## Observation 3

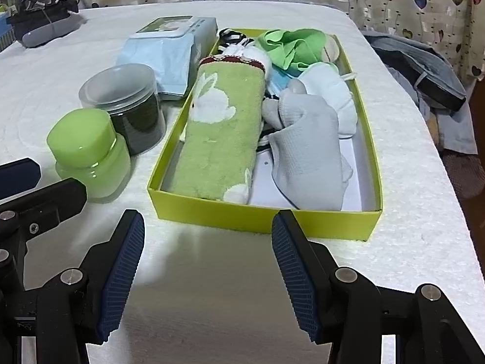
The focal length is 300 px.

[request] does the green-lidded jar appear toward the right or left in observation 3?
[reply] Left
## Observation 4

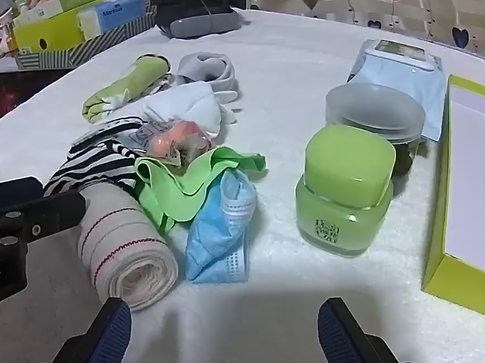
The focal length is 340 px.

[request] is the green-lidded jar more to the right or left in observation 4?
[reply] Right
